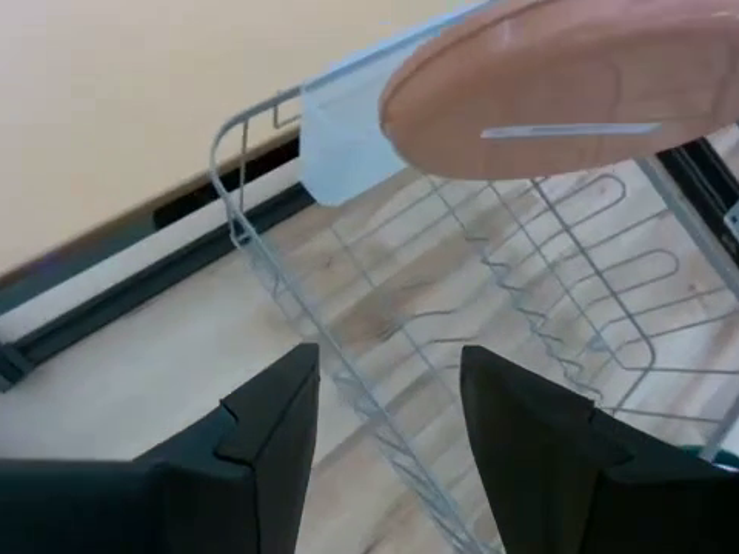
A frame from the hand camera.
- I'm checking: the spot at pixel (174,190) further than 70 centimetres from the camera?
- nope
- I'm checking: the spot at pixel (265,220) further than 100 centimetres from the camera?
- nope
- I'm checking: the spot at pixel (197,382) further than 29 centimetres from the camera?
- yep
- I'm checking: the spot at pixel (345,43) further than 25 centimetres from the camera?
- yep
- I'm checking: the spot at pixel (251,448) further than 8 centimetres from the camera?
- nope
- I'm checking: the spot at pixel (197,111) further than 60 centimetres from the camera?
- nope
